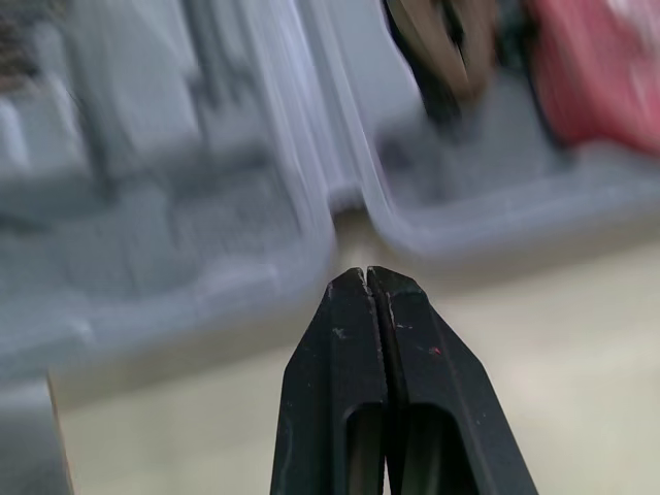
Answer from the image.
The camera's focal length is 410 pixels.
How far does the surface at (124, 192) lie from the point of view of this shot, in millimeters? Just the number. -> 99
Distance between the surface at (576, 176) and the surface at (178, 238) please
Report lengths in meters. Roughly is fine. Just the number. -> 0.10
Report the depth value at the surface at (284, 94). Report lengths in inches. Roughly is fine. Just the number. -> 4
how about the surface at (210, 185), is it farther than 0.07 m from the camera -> Yes
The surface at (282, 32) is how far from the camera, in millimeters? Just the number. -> 94
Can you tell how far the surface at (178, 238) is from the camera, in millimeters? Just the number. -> 98
